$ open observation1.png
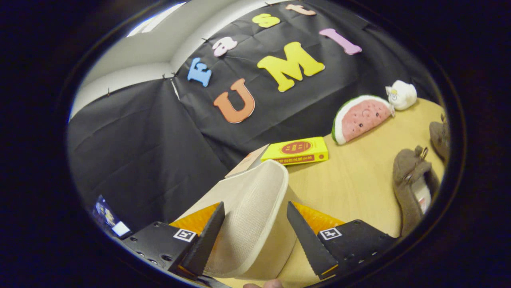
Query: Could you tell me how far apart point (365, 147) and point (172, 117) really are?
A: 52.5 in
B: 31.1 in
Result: A
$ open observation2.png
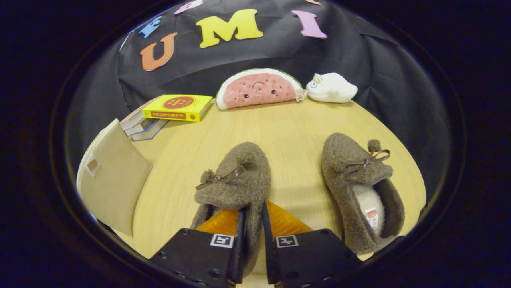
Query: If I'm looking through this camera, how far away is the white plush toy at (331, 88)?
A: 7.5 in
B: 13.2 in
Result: B
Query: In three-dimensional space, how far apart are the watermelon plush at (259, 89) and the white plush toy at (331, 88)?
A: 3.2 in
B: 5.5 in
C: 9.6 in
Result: C
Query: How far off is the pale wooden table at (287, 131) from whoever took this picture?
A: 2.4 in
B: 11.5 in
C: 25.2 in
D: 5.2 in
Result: B
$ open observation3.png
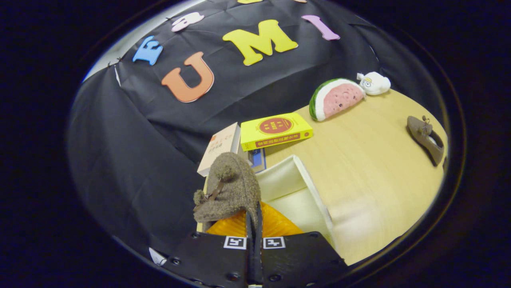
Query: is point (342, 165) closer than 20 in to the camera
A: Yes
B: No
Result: A
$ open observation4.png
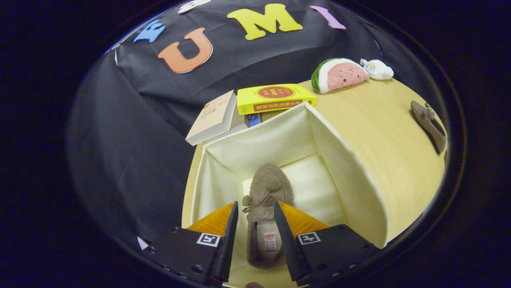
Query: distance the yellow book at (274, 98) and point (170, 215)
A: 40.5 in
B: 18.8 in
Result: A
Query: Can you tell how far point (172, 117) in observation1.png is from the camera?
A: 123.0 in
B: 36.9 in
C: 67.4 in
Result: B
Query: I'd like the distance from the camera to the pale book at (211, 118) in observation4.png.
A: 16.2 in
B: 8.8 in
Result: A
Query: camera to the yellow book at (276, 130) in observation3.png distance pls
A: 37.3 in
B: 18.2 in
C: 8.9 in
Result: B
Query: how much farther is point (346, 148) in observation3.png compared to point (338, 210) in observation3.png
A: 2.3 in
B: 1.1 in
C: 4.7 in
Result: C
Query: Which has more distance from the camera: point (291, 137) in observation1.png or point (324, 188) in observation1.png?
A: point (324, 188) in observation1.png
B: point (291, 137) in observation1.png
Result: B
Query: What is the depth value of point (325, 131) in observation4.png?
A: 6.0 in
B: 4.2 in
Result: A
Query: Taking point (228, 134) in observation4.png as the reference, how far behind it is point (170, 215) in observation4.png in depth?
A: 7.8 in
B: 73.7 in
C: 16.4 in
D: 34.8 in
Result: A
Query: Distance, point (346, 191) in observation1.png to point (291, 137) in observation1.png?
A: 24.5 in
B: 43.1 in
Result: A
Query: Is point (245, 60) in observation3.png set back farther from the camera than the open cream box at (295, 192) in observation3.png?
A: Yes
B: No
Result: A
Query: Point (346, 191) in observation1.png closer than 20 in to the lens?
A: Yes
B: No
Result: A
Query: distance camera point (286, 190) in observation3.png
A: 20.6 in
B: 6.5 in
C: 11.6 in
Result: C
